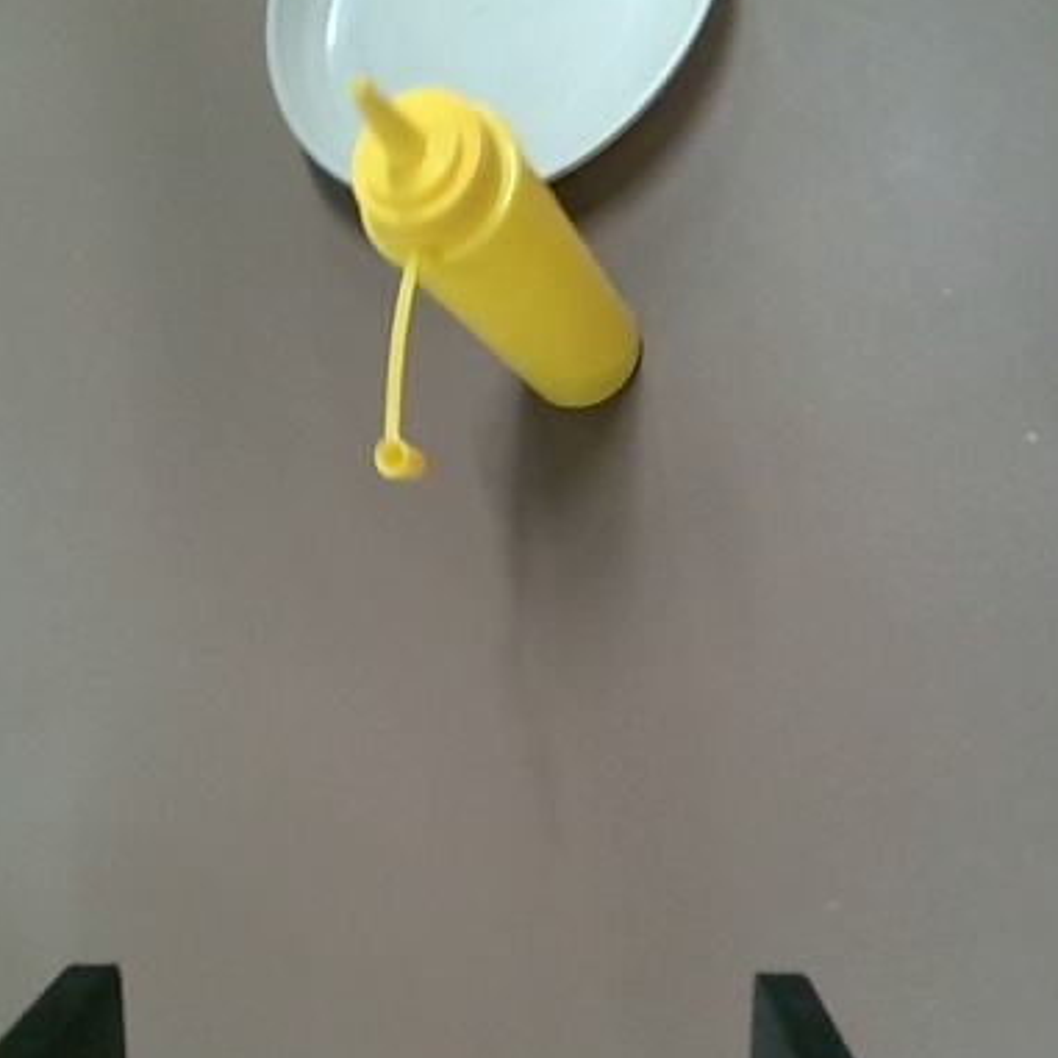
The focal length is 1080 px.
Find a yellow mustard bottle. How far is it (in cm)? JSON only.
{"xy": [451, 198], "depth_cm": 27.1}
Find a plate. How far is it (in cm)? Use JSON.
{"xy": [556, 29], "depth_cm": 42.5}
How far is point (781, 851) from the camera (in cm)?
36.3
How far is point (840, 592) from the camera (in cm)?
36.7
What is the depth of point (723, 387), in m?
0.39
